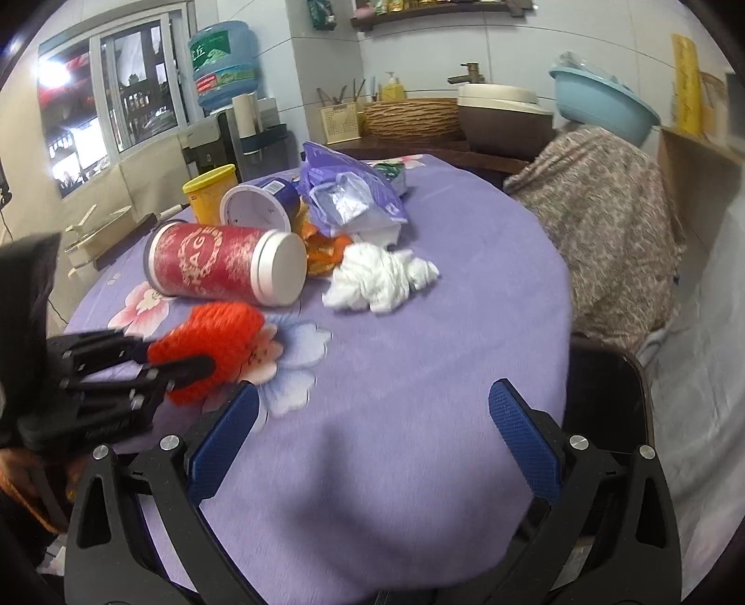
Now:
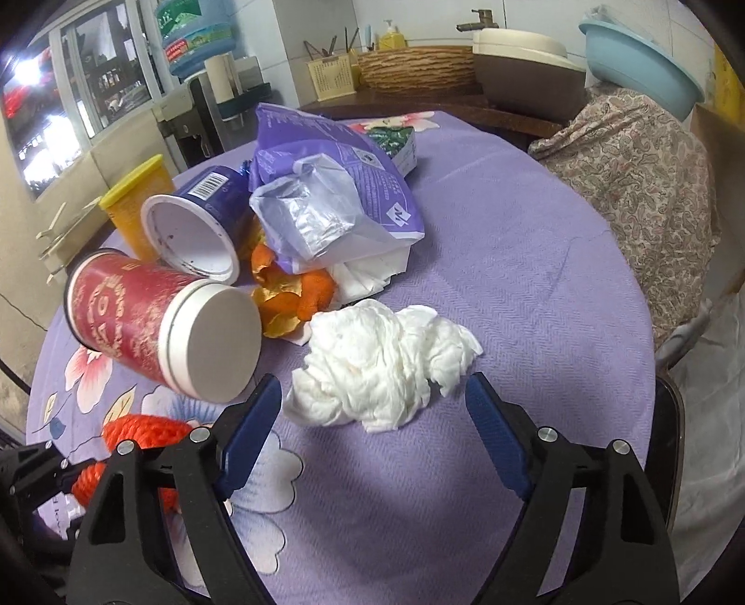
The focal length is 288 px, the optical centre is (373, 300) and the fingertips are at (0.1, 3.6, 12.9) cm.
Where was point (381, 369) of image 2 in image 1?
[382, 269]
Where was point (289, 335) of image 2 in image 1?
[324, 273]
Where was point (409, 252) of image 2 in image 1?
[399, 233]
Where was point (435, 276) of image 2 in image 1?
[414, 246]
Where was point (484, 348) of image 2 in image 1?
[441, 273]
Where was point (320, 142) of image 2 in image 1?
[347, 167]
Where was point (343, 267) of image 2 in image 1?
[358, 238]
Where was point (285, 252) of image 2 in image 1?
[328, 222]
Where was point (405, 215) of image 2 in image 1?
[396, 209]
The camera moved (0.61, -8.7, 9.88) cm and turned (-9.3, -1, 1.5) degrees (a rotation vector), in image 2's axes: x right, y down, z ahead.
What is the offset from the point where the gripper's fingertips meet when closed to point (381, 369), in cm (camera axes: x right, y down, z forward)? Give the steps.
Match in image 1: (382, 269)
Lens distortion: small
With the camera's turn undone = (382, 269) rotated by (9.3, 1, -1.5) degrees = (386, 220)
Disparity in y = 220 - 369 = -149 px
Pixels from centre = 220 - 300 = -80 px
Depth = (focal length * move down - pixels from centre * move ahead) / disparity = (288 * (-8.7) - (-80) * 9.88) / (-149) = (-2505.6 - (-790.4)) / (-149) = -1715.2 / (-149) = 11.5 cm
Right of the camera = (x - centre x) * depth / focal length = (381 - 373) * 11.5 / 288 = 0.3 cm
Down from the camera = (y - centre y) * depth / focal length = (369 - 300) * 11.5 / 288 = 2.8 cm
Offset = (right, down, depth) - fingertips = (0.3, 2.8, 11.5) - (0.1, 3.6, 12.9) = (0.2, -0.8, -1.4) cm
Between the fingers? maybe
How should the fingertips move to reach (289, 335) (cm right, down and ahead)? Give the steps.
Match in image 1: (324, 273)
Lens distortion: small
With the camera's turn undone = (324, 273) rotated by (9.3, 1, -1.5) degrees = (327, 226)
Disparity in y = 226 - 335 = -109 px
Pixels from centre = 226 - 300 = -74 px
Depth = (focal length * move down - pixels from centre * move ahead) / disparity = (288 * (-8.7) - (-74) * 9.88) / (-109) = (-2505.6 - (-731.12)) / (-109) = -1774.48 / (-109) = 16.3 cm
Right of the camera = (x - centre x) * depth / focal length = (289 - 373) * 16.3 / 288 = -4.8 cm
Down from the camera = (y - centre y) * depth / focal length = (335 - 300) * 16.3 / 288 = 2.0 cm
Offset = (right, down, depth) - fingertips = (-4.8, 2.0, 16.3) - (0.1, 3.6, 12.9) = (-4.9, -1.6, 3.4) cm
Between the fingers? no
